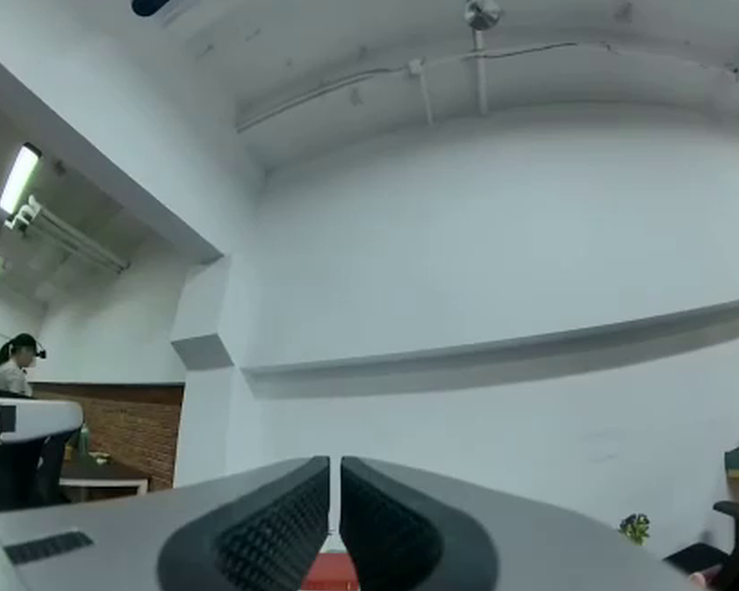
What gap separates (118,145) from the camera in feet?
2.81

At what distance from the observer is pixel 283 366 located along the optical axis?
1.31 meters

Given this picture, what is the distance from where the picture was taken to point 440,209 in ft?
4.79

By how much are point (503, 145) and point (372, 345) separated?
1.50 metres

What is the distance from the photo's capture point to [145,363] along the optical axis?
5.398 ft

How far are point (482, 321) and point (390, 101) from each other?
163.5 cm

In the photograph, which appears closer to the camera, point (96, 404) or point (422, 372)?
point (422, 372)

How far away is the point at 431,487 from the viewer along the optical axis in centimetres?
7.4

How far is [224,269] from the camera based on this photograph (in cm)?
147.3

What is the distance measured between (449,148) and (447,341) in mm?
1294

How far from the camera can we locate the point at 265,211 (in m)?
1.91

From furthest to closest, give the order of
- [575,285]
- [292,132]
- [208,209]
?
[292,132]
[208,209]
[575,285]

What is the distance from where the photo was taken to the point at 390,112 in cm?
182.3

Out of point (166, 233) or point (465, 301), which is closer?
point (465, 301)

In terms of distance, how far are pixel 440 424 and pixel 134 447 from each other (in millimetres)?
2319

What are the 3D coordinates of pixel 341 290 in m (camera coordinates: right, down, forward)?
(-0.141, -0.024, 1.382)

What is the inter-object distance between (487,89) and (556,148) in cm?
64.8

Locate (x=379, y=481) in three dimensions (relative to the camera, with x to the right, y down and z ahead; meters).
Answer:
(0.005, 0.061, 0.079)

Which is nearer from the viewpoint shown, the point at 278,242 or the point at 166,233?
the point at 166,233

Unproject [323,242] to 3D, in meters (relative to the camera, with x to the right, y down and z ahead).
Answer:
(-0.267, -0.317, 1.584)

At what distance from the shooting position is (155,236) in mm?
2496

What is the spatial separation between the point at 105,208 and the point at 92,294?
121.2 cm

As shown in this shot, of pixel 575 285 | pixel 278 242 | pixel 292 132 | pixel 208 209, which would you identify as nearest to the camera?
pixel 575 285
